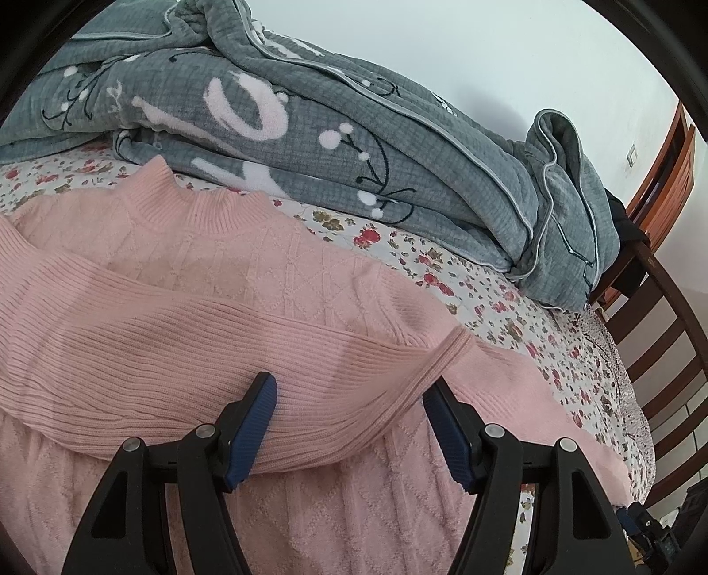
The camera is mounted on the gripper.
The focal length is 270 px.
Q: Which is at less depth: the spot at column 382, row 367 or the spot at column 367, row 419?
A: spot at column 367, row 419
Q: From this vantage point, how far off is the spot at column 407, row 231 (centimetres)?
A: 31.9
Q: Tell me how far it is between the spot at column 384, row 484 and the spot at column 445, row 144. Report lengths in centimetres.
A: 32.4
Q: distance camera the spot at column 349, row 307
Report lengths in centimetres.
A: 18.4
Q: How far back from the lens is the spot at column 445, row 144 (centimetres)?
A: 26.0
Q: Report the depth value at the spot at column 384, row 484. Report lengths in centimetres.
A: 10.6
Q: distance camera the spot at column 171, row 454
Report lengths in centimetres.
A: 6.2
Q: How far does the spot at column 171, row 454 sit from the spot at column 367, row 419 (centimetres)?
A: 8.2
